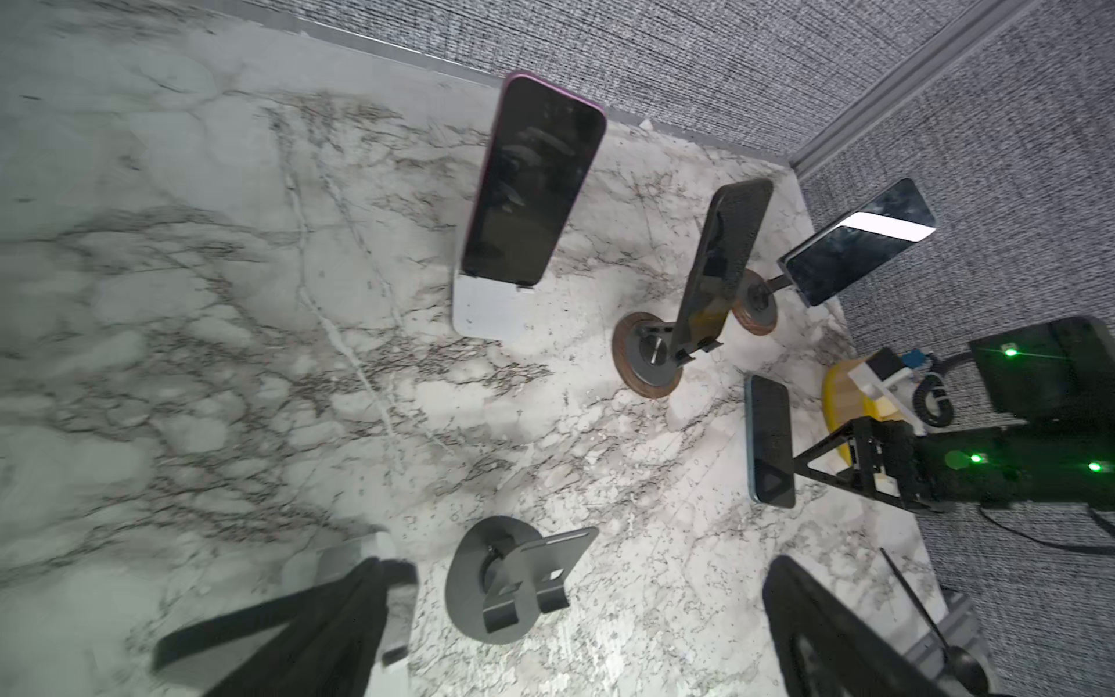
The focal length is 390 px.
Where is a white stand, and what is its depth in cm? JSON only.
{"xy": [493, 306], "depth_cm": 36.3}
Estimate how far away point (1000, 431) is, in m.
0.318
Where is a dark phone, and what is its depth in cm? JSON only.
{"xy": [764, 395], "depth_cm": 49.2}
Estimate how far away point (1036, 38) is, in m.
0.512
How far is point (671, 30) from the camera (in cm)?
48.6
